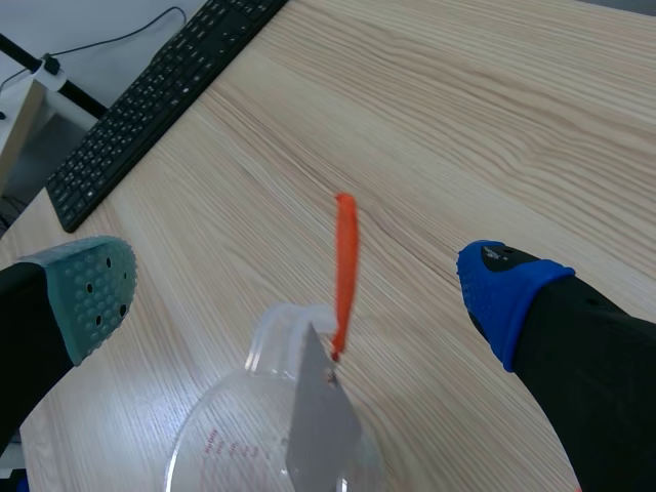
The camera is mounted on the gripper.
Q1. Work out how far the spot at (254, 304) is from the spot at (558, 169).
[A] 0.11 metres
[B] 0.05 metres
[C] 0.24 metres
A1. C

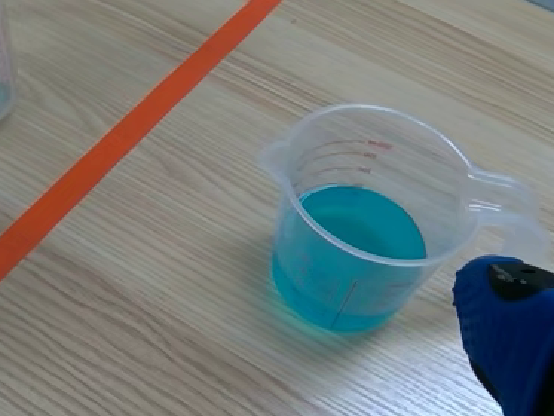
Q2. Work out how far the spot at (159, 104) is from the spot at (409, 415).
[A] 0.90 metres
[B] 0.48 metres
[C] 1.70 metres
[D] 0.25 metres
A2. D

